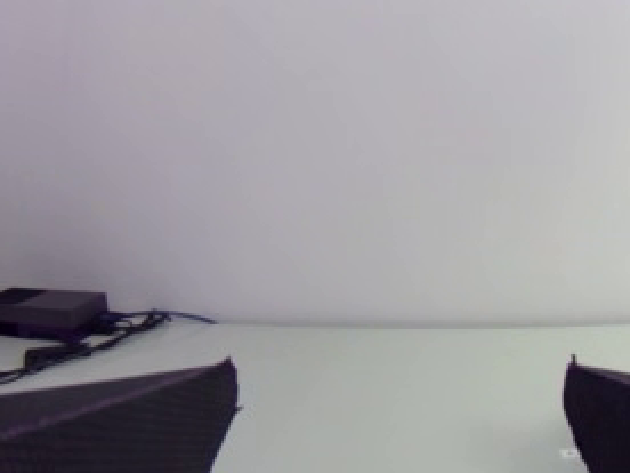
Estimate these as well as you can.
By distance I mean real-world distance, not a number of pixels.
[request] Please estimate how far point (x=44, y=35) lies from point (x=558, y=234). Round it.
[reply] 97 centimetres
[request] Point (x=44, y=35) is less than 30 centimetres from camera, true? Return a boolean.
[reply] false
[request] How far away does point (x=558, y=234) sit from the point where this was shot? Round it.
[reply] 74 centimetres
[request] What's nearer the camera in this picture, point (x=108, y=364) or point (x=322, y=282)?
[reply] point (x=108, y=364)
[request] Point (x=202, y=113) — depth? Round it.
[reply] 80 centimetres
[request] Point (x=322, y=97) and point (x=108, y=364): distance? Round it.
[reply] 50 centimetres
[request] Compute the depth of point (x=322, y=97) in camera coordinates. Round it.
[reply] 76 centimetres
